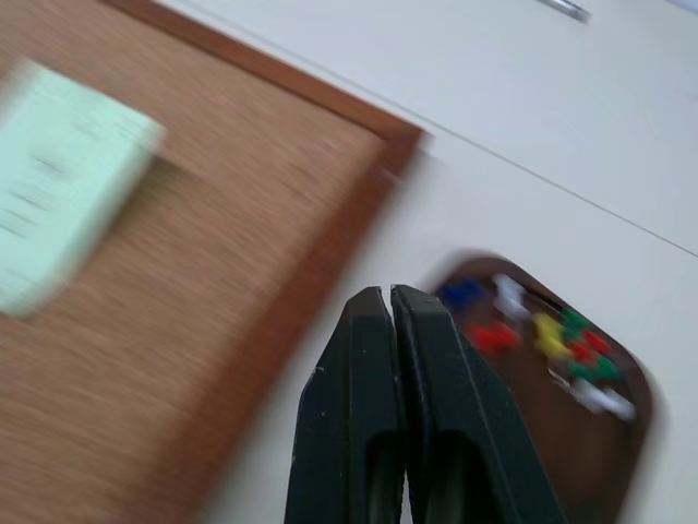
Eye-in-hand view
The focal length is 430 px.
Prompt: What distance is the spot at (291, 311) from the camera at, in mm? Roughly is fine.
Response: 141 mm

Prompt: At what distance from the camera does the tray located at (633, 431) appear, in mm? Roughly is fine.
Response: 147 mm

Prompt: Out of the spot at (299, 240) and the spot at (92, 50), which one is the farther away?
Response: The spot at (92, 50)

Prompt: Estimate depth: the spot at (133, 236). In mm, please. Roughly is fine.
Response: 144 mm

Prompt: For this photo, is the spot at (276, 209) or the spot at (227, 354) closer to the camera?
Response: The spot at (227, 354)

Prompt: Find the depth of the spot at (100, 197). In mm, please. Roughly is fine.
Response: 150 mm

